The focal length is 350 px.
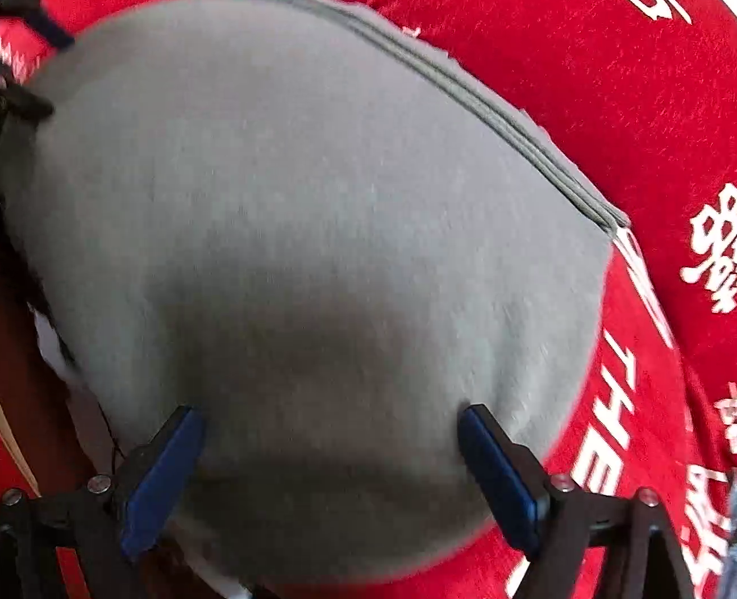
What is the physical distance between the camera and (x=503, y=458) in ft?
0.271

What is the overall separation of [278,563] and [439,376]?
0.086m

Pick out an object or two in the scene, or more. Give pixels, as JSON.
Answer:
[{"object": "red cloth", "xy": [652, 128]}]

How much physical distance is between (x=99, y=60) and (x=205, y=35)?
0.246ft

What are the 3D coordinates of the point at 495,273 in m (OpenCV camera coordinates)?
(0.056, -0.012, 0.146)

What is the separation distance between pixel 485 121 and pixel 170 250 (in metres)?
0.246

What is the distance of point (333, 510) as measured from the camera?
9.7 cm

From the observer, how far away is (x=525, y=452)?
0.276 feet

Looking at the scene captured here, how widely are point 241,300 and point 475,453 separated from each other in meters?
0.089

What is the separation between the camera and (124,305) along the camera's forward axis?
0.103 meters

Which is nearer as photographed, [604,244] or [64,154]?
[64,154]

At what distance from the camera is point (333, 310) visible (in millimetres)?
115

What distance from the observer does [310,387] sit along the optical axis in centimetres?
10.5

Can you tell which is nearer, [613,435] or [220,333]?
[220,333]

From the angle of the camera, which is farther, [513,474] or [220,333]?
[220,333]

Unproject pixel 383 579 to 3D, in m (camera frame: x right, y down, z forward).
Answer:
(0.009, 0.101, 0.097)

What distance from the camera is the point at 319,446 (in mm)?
101

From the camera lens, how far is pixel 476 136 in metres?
0.215
